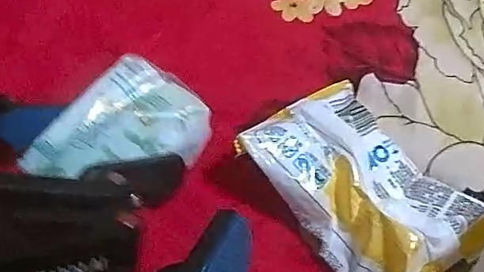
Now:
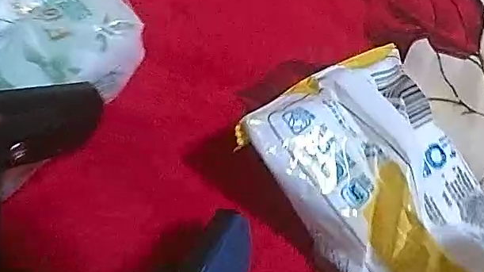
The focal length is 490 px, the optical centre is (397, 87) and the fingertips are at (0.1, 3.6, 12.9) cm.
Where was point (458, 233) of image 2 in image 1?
[399, 204]
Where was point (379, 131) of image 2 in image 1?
[334, 138]
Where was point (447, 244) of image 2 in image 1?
[388, 210]
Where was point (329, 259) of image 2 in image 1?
[308, 229]
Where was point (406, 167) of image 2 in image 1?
[353, 159]
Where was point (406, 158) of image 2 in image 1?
[353, 154]
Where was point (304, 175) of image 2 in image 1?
[283, 170]
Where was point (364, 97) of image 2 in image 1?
[323, 118]
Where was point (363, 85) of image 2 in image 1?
[322, 110]
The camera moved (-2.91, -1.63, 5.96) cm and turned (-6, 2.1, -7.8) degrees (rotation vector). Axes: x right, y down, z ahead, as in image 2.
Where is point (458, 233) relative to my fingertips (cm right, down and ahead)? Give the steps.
In image 1: (399, 204)
Lens distortion: small
Corrected for the turn = (399, 204) rotated by (6, -2.1, 7.8) degrees = (369, 149)
Shift in x = 369 - 458 = -89 px
Pixels from centre = 369 - 397 = -28 px
Depth = (focal length * move right - pixels from centre * move ahead) / shift = (490 * (-2.91) - (-28) * 5.96) / (-89) = (-1425.9 - (-166.88)) / (-89) = -1259.02 / (-89) = 14.1 cm
Right of the camera ~ 1.8 cm
Down from the camera ~ 4.4 cm
Offset = (right, down, depth) - fingertips = (1.8, 4.4, 14.1) - (0.1, 3.6, 12.9) = (1.7, 0.8, 1.2) cm
Between the fingers? maybe
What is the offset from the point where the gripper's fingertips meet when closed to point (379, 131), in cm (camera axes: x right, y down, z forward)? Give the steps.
In image 1: (334, 138)
Lens distortion: small
Corrected for the turn = (334, 138) rotated by (6, -2.1, 7.8) degrees = (313, 77)
Shift in x = 313 - 379 = -66 px
Pixels from centre = 313 - 397 = -84 px
Depth = (focal length * move right - pixels from centre * move ahead) / shift = (490 * (-2.91) - (-84) * 5.96) / (-66) = (-1425.9 - (-500.64)) / (-66) = -925.26 / (-66) = 14.0 cm
Right of the camera = (x - centre x) * depth / focal length = (379 - 397) * 14.0 / 490 = -0.5 cm
Down from the camera = (y - centre y) * depth / focal length = (131 - 87) * 14.0 / 490 = 1.3 cm
Offset = (right, down, depth) - fingertips = (-0.5, 1.3, 14.0) - (0.1, 3.6, 12.9) = (-0.6, -2.3, 1.1) cm
Between the fingers? no
